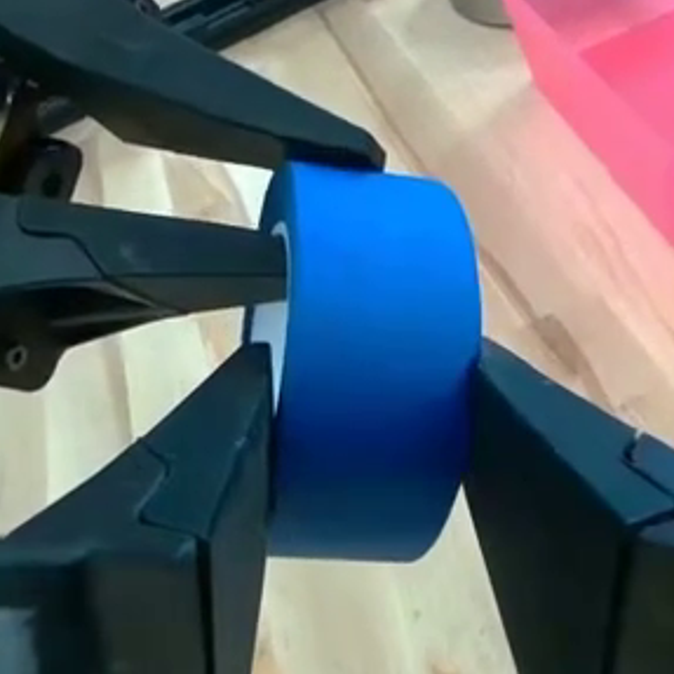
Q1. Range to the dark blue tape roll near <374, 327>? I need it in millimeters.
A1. 98mm

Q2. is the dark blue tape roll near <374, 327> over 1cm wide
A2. Yep

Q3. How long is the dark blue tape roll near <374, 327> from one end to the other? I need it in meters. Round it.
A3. 0.06m

